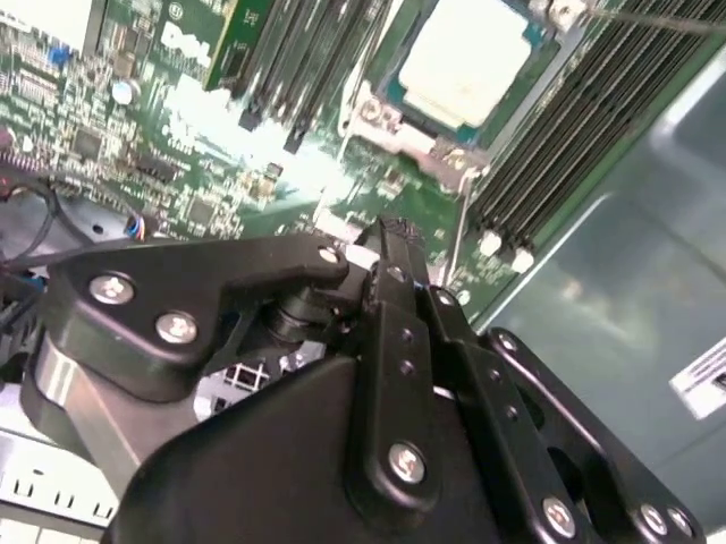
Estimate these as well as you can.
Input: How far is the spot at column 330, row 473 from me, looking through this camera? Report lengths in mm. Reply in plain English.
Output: Estimated at 64 mm.
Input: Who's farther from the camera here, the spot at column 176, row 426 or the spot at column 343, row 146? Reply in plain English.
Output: Farther: the spot at column 343, row 146
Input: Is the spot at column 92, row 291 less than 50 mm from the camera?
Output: no
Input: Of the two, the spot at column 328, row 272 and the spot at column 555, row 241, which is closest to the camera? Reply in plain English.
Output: The closer one is the spot at column 328, row 272.
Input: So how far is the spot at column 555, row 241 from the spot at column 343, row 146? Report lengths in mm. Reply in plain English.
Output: It's about 118 mm.
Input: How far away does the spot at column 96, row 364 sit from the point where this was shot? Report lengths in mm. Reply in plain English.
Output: It's roughly 65 mm from the lens.
